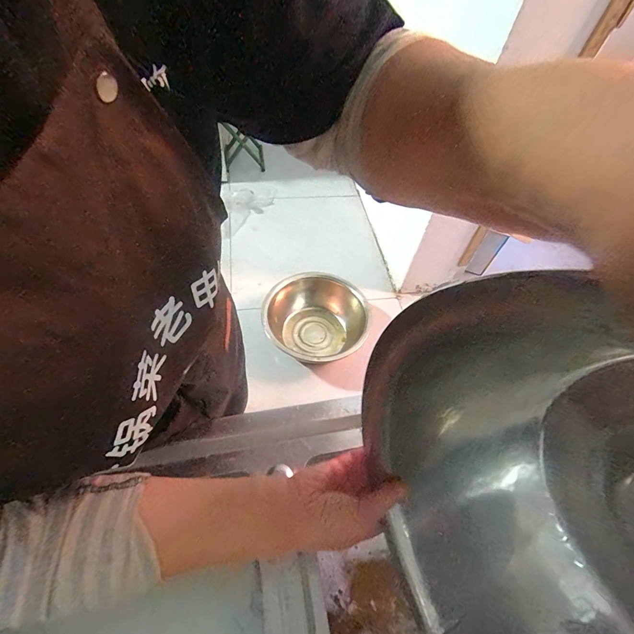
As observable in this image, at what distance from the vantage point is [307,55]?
219 millimetres

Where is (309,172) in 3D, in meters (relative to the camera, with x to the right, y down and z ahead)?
(-0.048, -0.876, 2.027)

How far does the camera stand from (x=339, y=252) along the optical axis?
73.05 inches

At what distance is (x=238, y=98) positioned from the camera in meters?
0.248

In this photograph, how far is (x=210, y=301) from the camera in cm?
26.1

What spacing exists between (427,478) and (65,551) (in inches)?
11.51

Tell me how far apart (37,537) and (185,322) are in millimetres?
169

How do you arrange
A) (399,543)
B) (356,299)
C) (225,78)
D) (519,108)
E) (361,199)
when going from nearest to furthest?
1. (519,108)
2. (225,78)
3. (399,543)
4. (356,299)
5. (361,199)

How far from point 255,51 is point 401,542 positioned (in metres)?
0.450

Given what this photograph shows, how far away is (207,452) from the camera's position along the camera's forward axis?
0.407 meters

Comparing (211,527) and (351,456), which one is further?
(351,456)

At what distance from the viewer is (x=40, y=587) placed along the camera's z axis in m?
0.214

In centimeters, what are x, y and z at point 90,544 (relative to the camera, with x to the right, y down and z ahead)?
(-15.6, 15.7, 23.1)

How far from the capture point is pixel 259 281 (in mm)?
1690

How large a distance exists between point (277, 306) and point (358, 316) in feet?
1.133

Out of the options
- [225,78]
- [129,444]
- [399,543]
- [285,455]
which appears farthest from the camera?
[285,455]

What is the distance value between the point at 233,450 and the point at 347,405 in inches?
6.12

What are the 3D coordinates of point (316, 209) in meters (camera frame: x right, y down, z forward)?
(-0.001, -0.640, 1.988)

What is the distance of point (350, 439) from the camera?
429 mm

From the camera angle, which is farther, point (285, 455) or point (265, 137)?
point (285, 455)

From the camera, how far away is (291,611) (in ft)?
1.081

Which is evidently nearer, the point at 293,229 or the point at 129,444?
the point at 129,444

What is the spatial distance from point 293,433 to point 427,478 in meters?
0.173
